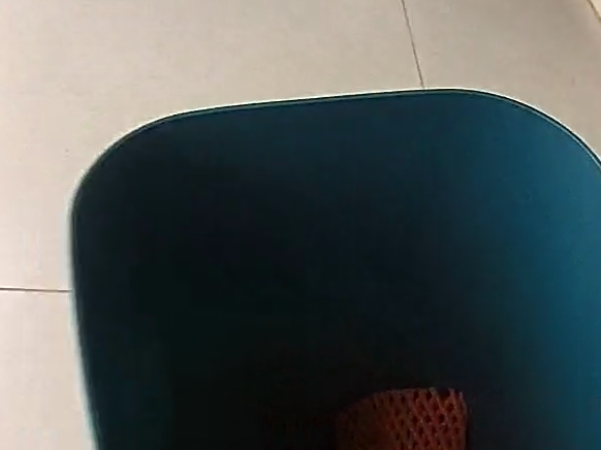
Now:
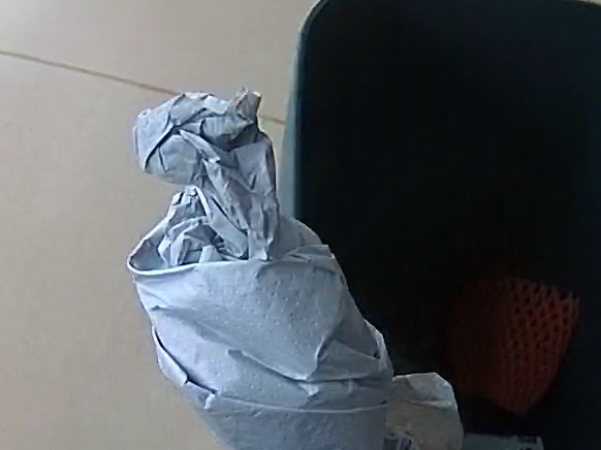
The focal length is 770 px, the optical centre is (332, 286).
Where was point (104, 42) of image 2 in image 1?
out of view
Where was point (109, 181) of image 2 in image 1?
out of view
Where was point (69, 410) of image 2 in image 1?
out of view
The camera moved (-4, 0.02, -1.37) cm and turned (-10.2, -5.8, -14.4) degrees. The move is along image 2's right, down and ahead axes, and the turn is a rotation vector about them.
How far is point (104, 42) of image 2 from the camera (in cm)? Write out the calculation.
Match in image 1: out of view, so can't triangulate
Estimated depth ≈ 60.4 cm
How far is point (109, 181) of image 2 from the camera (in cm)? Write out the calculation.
Match in image 1: out of view, so can't triangulate
Estimated depth ≈ 54.9 cm
